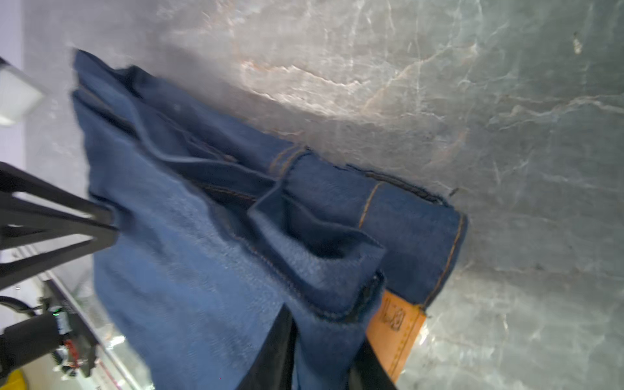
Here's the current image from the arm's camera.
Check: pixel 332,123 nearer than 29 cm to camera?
yes
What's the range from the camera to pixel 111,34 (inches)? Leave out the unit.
9.8
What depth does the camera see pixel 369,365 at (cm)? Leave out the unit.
6.0
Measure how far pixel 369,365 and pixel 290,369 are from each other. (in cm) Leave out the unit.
2.6
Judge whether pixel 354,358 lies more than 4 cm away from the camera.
yes
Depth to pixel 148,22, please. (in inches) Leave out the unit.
8.6
